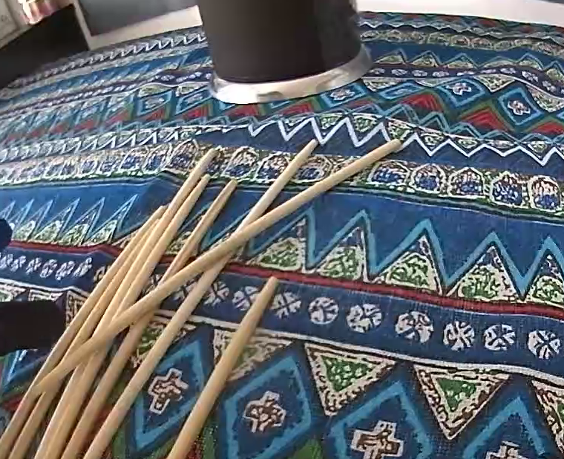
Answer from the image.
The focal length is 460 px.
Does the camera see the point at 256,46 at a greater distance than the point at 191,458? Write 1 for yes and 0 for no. 1
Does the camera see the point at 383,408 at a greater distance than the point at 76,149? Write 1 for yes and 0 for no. 0
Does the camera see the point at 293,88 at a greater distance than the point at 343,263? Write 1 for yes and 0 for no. 1
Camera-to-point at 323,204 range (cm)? 19.6
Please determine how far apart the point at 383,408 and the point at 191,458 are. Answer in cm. 5.9
